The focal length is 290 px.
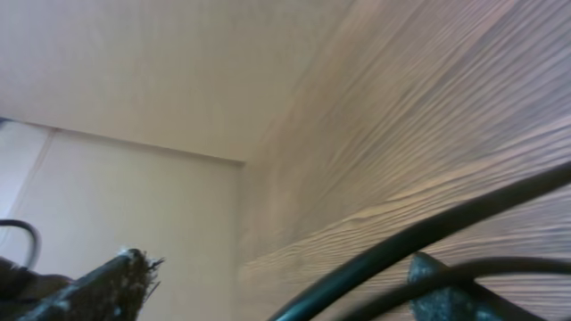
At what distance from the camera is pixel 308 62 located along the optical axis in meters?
0.670

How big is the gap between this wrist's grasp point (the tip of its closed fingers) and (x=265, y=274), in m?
0.688

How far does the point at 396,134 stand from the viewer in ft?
1.216

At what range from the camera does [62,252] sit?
2.820 feet

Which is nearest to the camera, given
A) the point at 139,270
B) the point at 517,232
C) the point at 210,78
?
the point at 139,270

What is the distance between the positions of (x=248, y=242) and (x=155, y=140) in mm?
462

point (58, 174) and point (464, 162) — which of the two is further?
point (58, 174)

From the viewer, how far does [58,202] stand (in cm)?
91.4

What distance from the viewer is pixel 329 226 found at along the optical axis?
0.485 meters

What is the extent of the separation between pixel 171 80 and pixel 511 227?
72.0 centimetres

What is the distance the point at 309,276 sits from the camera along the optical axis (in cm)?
52.0

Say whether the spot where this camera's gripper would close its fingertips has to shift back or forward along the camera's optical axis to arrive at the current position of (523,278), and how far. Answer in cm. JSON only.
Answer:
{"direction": "forward", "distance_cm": 12.2}

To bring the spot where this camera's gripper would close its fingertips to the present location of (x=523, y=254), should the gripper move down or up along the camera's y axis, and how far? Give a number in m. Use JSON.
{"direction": "down", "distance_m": 0.038}

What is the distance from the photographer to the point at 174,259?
3.154 feet

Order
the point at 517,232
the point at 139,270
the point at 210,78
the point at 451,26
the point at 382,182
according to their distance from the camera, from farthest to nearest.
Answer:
the point at 210,78, the point at 382,182, the point at 451,26, the point at 517,232, the point at 139,270

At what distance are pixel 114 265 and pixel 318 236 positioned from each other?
459 mm

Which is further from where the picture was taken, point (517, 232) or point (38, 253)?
point (38, 253)

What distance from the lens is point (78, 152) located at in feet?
3.287

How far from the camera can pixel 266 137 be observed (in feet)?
3.015

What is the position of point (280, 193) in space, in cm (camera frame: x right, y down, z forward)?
(-0.6, 8.4, 72.1)

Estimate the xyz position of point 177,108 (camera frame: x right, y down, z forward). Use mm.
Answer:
(-301, -145, 822)

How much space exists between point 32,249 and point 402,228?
1.024 metres

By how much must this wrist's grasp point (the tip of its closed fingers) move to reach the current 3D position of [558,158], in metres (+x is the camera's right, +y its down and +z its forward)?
(0.201, -0.035, 0.114)

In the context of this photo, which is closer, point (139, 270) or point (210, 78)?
point (139, 270)

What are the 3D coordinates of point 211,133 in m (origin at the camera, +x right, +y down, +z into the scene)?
(-0.234, -0.084, 0.942)

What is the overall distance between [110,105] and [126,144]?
29.5 centimetres

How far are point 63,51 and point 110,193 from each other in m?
0.506
